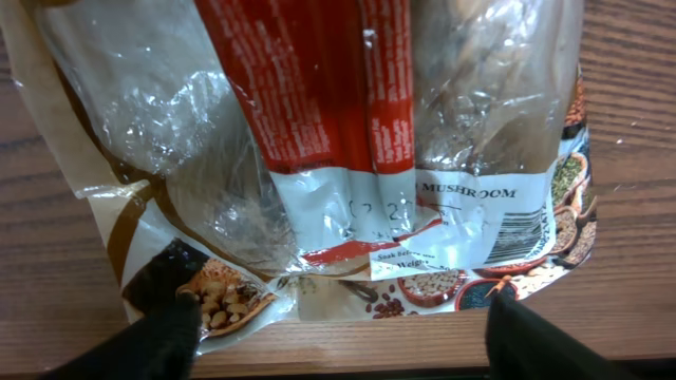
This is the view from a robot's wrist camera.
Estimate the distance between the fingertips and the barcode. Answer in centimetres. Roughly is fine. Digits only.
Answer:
5
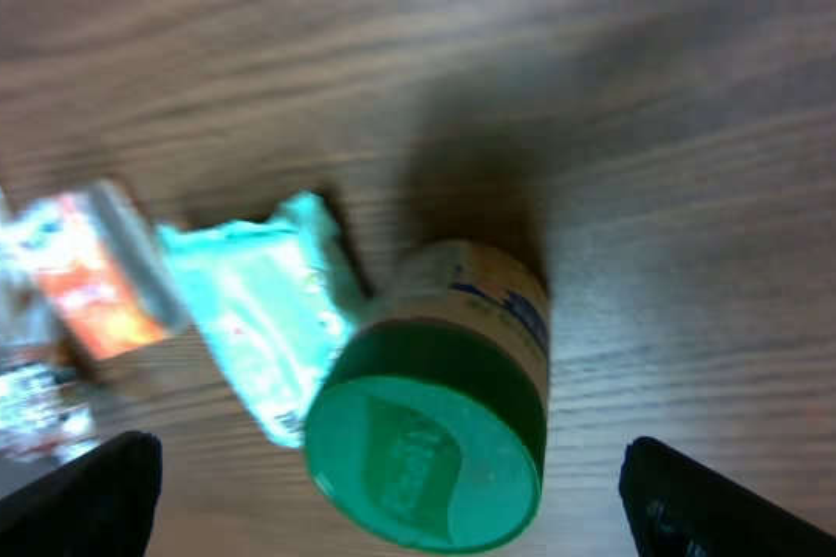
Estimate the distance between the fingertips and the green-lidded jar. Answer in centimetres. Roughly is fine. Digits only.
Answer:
3
